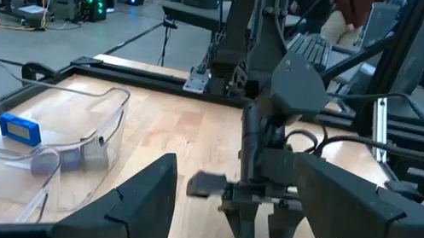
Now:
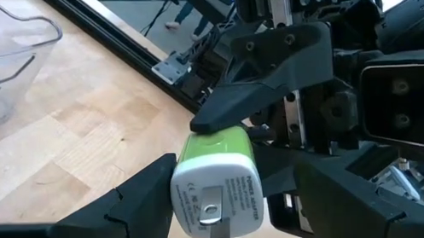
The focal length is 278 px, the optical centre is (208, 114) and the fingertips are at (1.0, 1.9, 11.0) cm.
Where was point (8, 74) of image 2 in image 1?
[112, 131]
